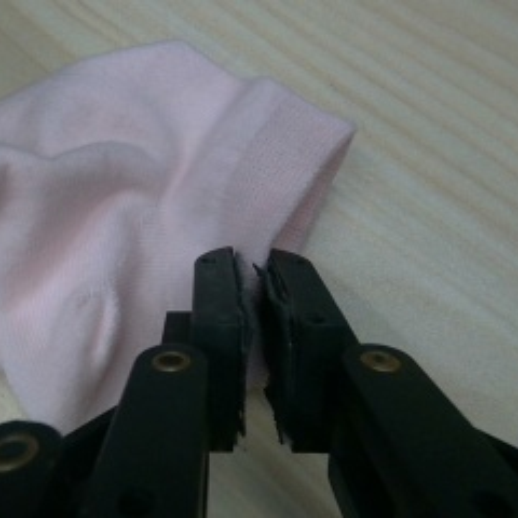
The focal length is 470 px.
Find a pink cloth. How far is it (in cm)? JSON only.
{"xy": [150, 160], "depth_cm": 11.3}
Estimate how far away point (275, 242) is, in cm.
9.7
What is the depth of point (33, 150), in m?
0.111
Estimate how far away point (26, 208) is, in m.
0.098
